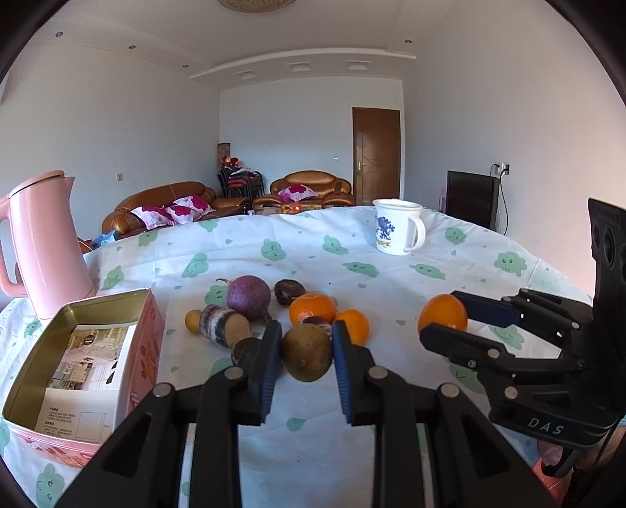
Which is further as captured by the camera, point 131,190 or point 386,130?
point 386,130

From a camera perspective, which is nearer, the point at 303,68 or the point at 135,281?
the point at 135,281

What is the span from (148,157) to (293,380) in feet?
11.384

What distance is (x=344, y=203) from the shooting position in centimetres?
337.8

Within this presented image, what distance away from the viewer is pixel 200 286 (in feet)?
1.104

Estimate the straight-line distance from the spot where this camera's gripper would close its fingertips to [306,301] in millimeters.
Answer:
102

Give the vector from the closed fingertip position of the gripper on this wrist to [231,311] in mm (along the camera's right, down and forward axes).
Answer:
(-70, 7, 85)

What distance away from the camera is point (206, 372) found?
0.607ft

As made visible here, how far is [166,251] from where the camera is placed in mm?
396

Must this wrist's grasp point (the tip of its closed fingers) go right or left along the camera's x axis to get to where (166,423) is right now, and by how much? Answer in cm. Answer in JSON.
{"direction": "left", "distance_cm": 4.1}

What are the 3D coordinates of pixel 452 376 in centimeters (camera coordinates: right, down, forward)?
(12.8, 9.6, 16.5)

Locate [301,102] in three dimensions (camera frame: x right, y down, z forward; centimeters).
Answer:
(-9.0, -305.4, 367.1)

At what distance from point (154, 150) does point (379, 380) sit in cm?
365.5

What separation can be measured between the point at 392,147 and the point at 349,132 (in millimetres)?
832

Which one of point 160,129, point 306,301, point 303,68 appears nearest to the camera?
point 306,301

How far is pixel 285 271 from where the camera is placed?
0.367m

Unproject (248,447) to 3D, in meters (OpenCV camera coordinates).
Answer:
(-0.038, 0.119, 0.121)

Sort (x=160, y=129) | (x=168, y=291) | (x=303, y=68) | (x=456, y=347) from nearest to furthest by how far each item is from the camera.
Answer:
(x=456, y=347) < (x=168, y=291) < (x=160, y=129) < (x=303, y=68)

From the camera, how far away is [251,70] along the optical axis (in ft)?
9.832

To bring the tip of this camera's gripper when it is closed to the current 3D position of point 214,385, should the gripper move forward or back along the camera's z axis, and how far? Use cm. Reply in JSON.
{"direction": "back", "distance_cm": 6.1}

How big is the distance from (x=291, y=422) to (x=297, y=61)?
4363 millimetres

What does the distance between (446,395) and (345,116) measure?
15.175 ft

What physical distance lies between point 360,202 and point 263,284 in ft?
14.293

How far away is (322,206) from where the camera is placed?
3295mm

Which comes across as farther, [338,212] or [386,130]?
[386,130]

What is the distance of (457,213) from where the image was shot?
165.5 cm

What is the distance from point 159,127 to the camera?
8.217ft
